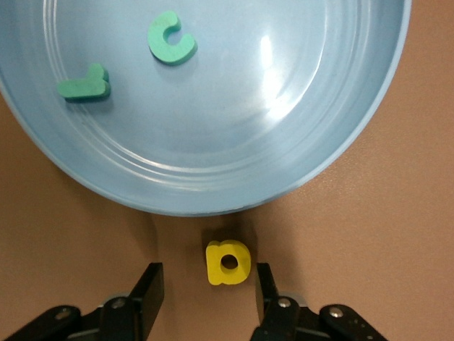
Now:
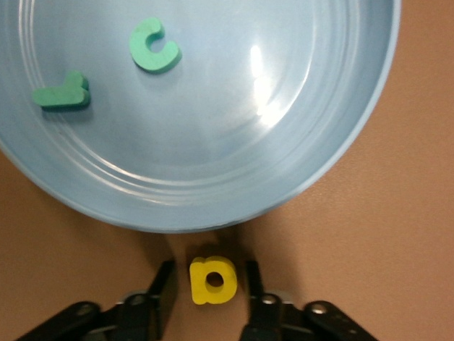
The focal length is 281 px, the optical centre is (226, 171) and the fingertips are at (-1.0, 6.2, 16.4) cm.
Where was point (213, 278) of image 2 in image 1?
[228, 260]
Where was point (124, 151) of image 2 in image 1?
[143, 140]
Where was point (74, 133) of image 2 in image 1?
[96, 123]
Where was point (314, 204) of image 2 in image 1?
[325, 190]
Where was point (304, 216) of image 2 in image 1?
[315, 202]
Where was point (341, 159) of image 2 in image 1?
[351, 147]
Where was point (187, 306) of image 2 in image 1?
[203, 287]
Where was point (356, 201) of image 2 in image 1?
[366, 187]
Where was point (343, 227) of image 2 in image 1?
[352, 212]
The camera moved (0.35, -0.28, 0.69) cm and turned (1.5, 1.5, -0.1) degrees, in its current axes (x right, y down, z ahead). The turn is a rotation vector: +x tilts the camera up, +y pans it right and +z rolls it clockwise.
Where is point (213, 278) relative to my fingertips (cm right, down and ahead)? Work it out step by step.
Match in image 1: (228, 260)
Lens distortion: small
With the camera's turn undone = (228, 260) rotated by (-1.5, -1.5, 0.1) degrees = (220, 268)
Disparity in y = 268 - 278 = -10 px
Pixels from centre = 268 - 171 = 97 px
Depth = (focal length * move down - pixels from centre * move ahead) / disparity = (281 * (-0.28) - 97 * 0.69) / (-10) = (-78.68 - 66.93) / (-10) = -145.61 / (-10) = 14.6 cm
Right of the camera = (x - centre x) * depth / focal length = (213 - 226) * 14.6 / 281 = -0.7 cm
Down from the camera = (y - centre y) * depth / focal length = (278 - 171) * 14.6 / 281 = 5.6 cm
From the fingertips = (right, down, depth) - fingertips = (-0.7, 5.6, 14.6) - (-1.0, 6.2, 16.4) = (0.3, -0.6, -1.8) cm
Between the fingers? yes
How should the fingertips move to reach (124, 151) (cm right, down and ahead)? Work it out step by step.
Match in image 1: (143, 140)
Lens distortion: small
With the camera's turn undone = (143, 140) rotated by (-1.5, -1.5, 0.1) degrees = (135, 147)
Disparity in x = 135 - 124 = 11 px
Pixels from centre = 135 - 226 = -91 px
Depth = (focal length * move right - pixels from centre * move ahead) / disparity = (281 * 0.35 - (-91) * 0.69) / 11 = (98.35 - (-62.79)) / 11 = 161.14 / 11 = 14.6 cm
Right of the camera = (x - centre x) * depth / focal length = (124 - 226) * 14.6 / 281 = -5.3 cm
Down from the camera = (y - centre y) * depth / focal length = (151 - 171) * 14.6 / 281 = -1.0 cm
From the fingertips = (right, down, depth) - fingertips = (-5.3, -1.0, 14.6) - (-1.0, 6.2, 16.4) = (-4.3, -7.2, -1.8) cm
Between the fingers? no
